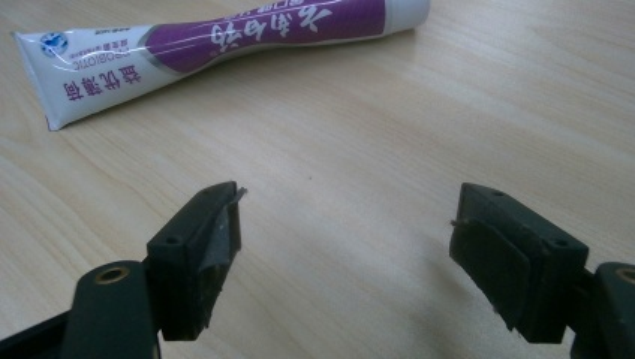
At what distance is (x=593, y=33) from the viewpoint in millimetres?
155

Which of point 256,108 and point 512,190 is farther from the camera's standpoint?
point 256,108

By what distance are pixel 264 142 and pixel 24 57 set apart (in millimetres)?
116

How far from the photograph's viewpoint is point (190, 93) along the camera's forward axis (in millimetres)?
165

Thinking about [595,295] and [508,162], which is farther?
[508,162]

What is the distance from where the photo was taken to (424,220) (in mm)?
123

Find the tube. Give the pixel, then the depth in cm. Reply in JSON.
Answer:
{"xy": [217, 45], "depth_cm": 14.4}

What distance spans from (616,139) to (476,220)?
96mm

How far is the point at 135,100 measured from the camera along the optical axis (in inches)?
6.56

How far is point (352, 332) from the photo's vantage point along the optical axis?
10.8 cm

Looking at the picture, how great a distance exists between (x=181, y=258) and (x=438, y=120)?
0.119 metres

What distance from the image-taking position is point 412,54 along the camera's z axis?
16.1 cm

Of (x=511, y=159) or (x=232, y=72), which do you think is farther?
(x=232, y=72)

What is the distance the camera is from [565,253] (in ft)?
0.199

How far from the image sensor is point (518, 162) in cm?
12.9

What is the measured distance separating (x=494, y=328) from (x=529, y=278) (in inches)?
1.99

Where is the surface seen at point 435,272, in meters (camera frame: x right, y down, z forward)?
(0.042, 0.032, 0.114)

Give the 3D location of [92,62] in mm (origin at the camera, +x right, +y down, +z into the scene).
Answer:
(-100, -53, 144)
